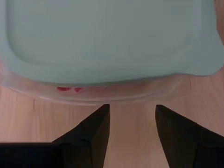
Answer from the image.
What depth would a depth sensor at the camera report for the point at (x=205, y=97) (metres)?
around 0.157 metres
Which is further off, the point at (x=153, y=149) or the point at (x=165, y=126)?
the point at (x=153, y=149)
Let me know the depth of the point at (x=0, y=109). I need it in metres.
around 0.183 metres
The point at (x=200, y=108) — depth (metres)?
around 0.155 metres
